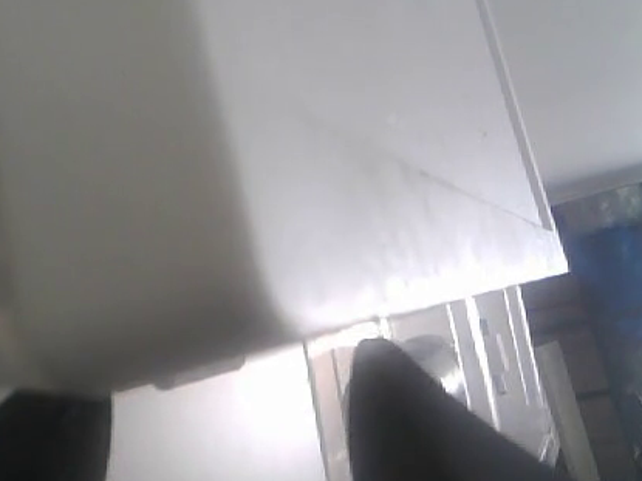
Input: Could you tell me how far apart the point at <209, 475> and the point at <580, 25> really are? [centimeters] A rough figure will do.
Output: Roughly 67 centimeters.
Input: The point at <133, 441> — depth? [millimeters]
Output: Roughly 414 millimeters from the viewpoint.
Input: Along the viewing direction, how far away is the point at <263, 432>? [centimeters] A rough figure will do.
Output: Depth: 56 centimeters.
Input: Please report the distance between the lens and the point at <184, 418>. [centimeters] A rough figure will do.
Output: Maybe 47 centimeters.
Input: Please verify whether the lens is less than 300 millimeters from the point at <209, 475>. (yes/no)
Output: No.
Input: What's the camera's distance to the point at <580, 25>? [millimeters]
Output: It's 888 millimeters away.
